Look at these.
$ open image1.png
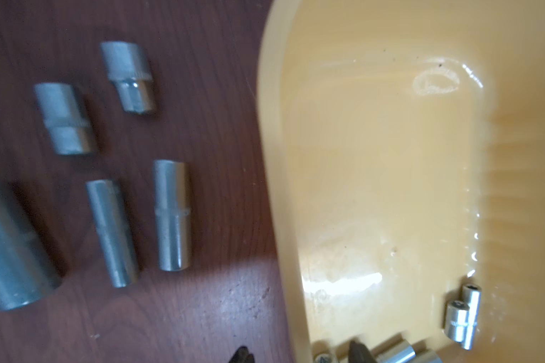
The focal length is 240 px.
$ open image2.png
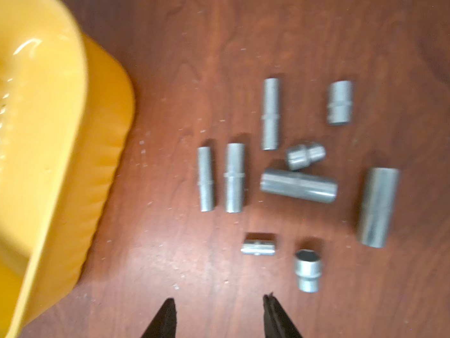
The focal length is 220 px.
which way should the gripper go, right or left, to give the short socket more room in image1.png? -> Right.
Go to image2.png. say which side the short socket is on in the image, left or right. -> Right.
